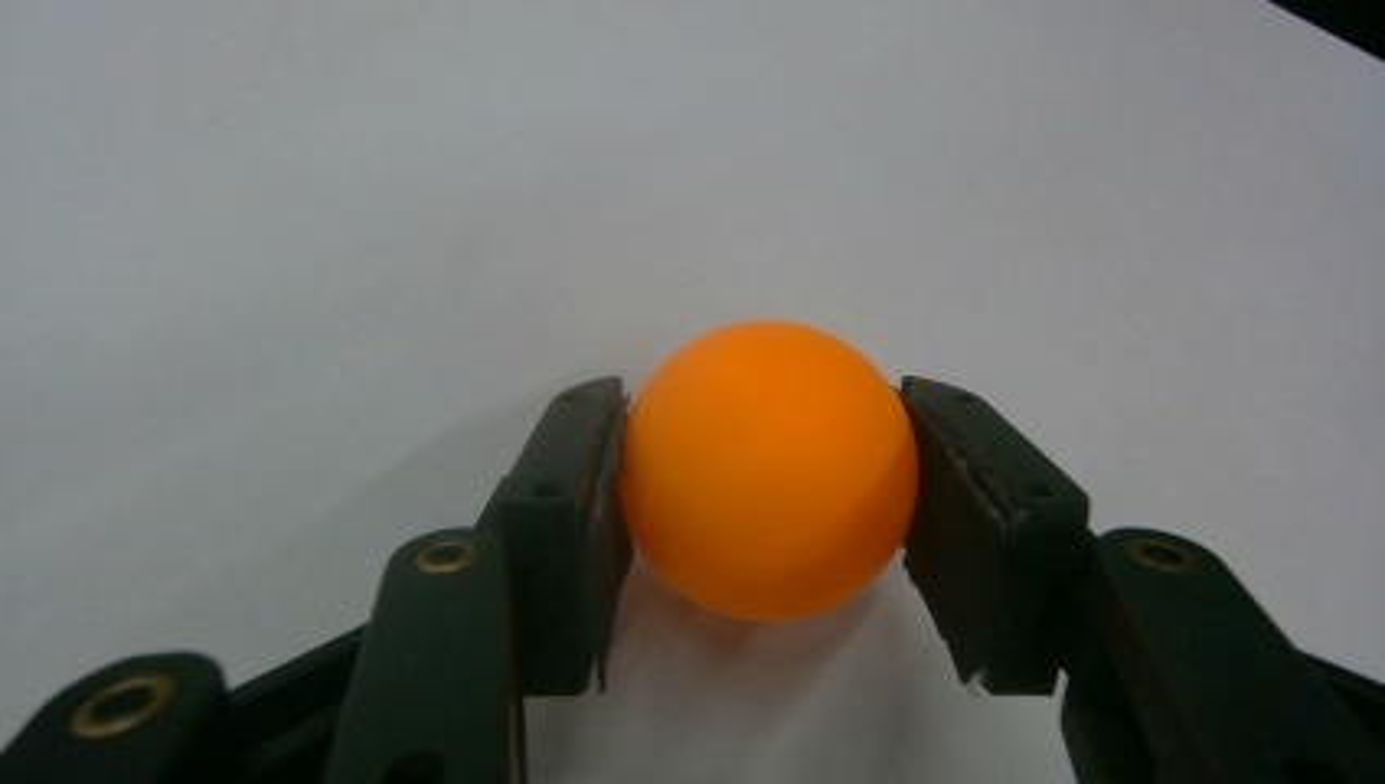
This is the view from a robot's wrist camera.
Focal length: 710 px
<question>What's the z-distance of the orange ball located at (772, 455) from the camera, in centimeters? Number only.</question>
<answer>7.4</answer>
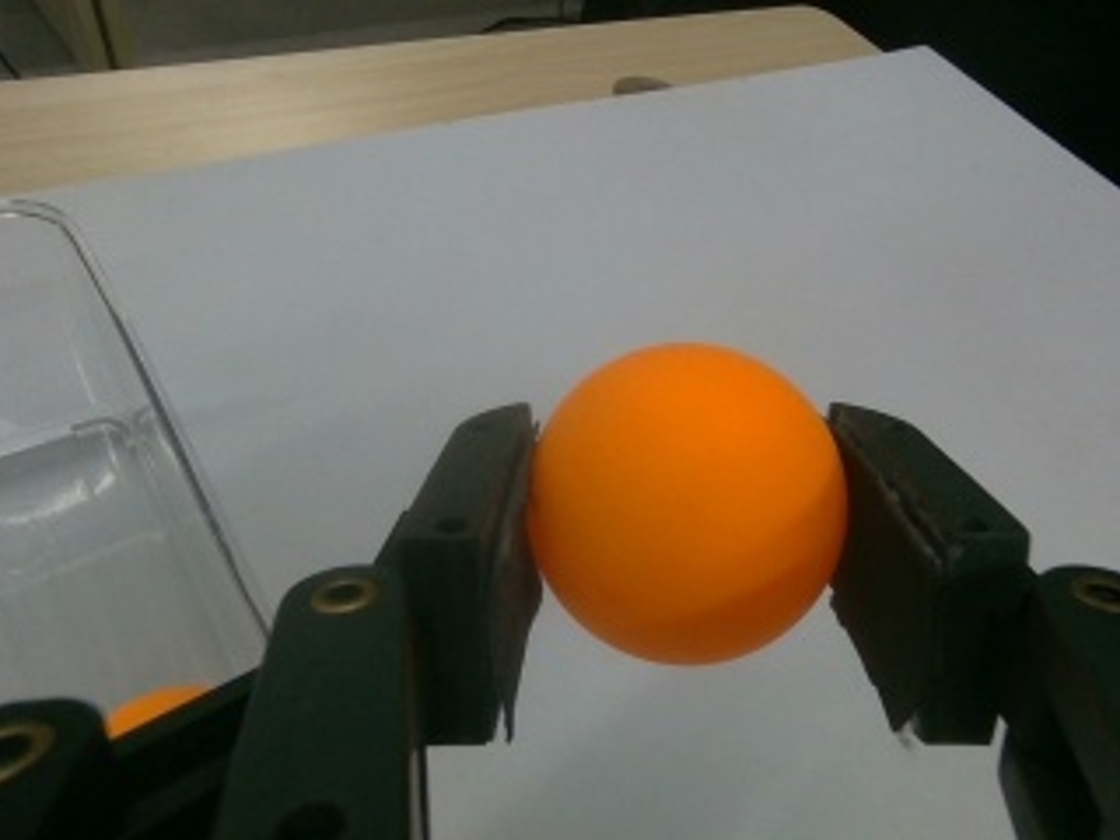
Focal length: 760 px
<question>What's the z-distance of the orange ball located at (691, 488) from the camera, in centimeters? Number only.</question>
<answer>7.1</answer>
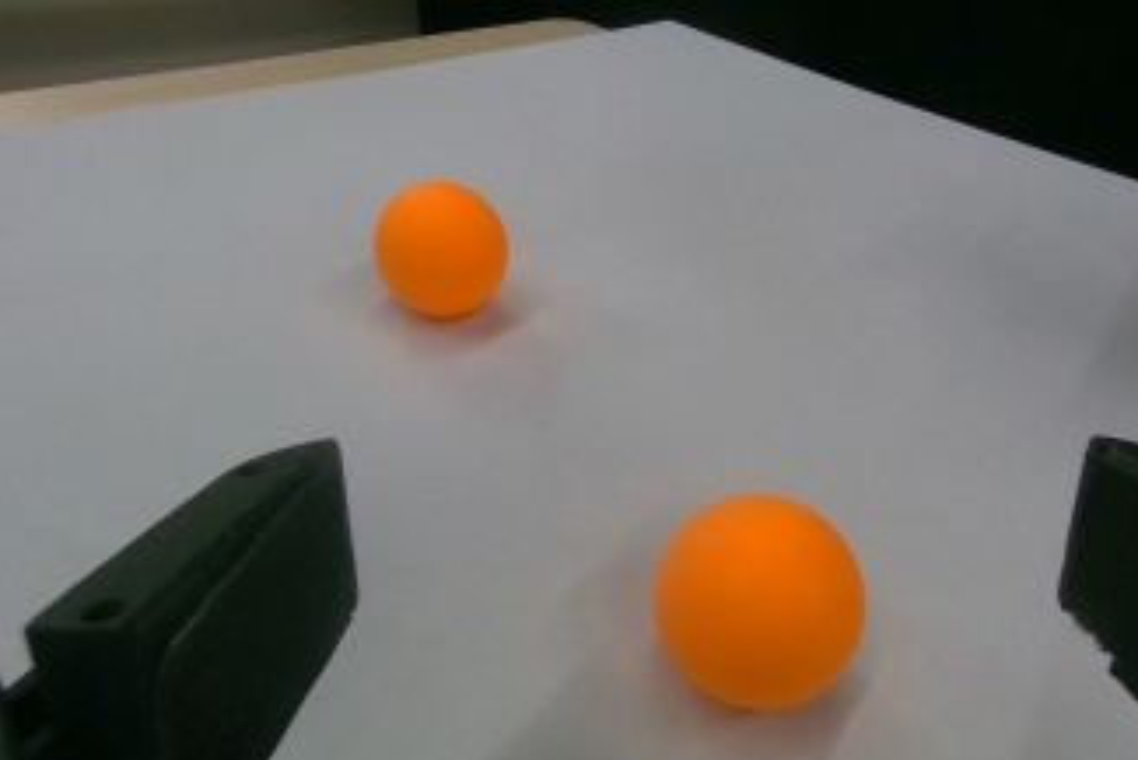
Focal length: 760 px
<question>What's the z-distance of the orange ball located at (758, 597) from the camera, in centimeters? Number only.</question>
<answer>13.0</answer>
